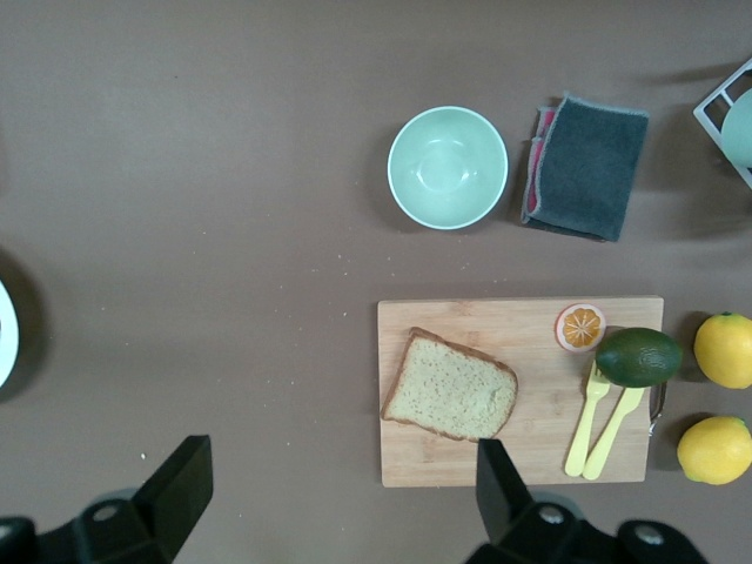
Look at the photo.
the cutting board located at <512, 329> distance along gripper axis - 358 millimeters.
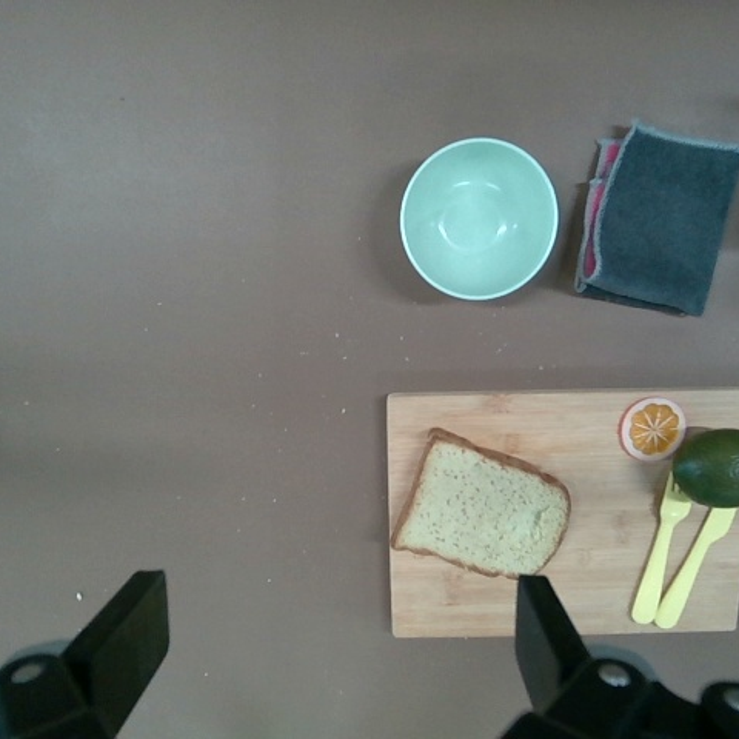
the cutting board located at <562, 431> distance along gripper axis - 358 millimeters.
